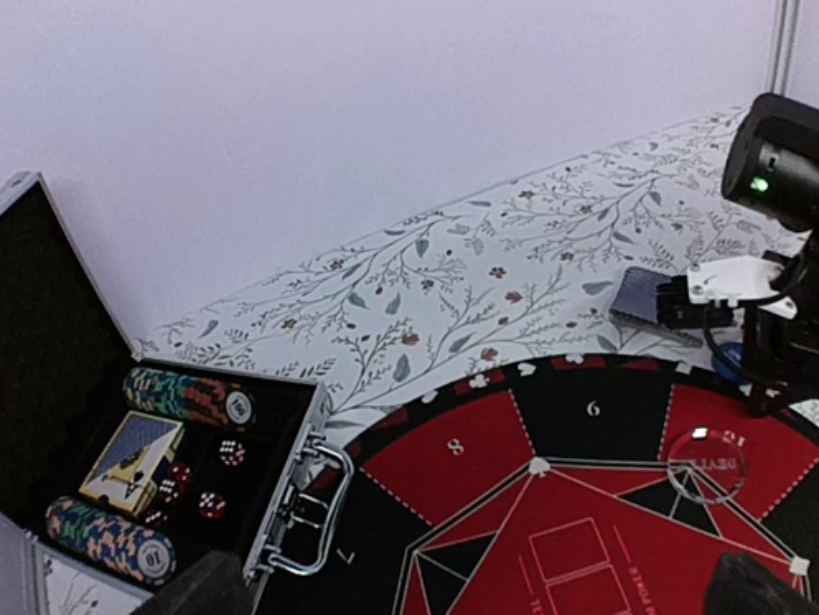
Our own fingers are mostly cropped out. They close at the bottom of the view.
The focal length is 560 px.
[request] Would the hand remain short of the case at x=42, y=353 following a 50 centimetres forward move along its axis?
[reply] Nope.
[request] Please report the left/right offset of the case from the gripper.
[reply] Approximately 34.5 centimetres left.
